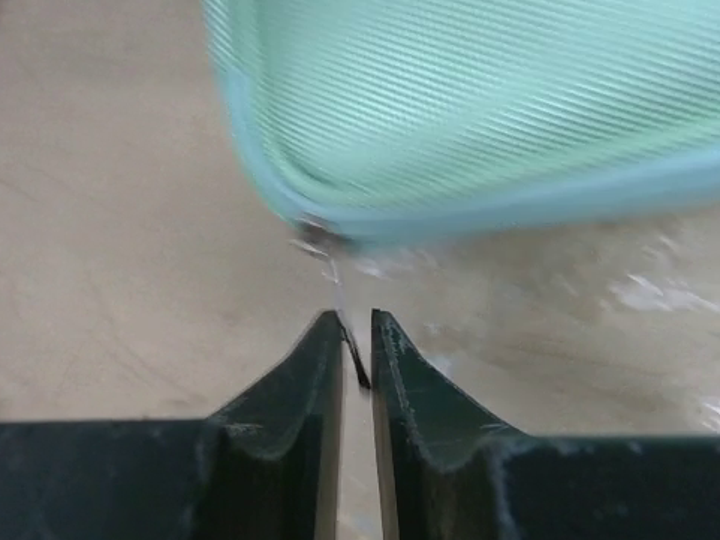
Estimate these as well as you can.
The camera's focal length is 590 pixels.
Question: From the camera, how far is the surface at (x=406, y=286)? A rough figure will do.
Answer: Around 225 mm.

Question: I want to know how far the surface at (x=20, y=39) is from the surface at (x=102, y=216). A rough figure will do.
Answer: Around 97 mm.

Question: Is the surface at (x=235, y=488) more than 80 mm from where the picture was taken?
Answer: No.

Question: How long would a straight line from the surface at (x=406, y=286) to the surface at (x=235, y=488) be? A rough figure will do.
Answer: Around 190 mm.

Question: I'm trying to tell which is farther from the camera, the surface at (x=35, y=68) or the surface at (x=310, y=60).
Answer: The surface at (x=35, y=68).

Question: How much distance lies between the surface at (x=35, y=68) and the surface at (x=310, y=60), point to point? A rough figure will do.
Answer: Around 154 mm.

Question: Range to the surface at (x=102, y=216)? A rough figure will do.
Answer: Around 269 mm.

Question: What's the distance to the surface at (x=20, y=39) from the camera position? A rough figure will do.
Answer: Around 278 mm.

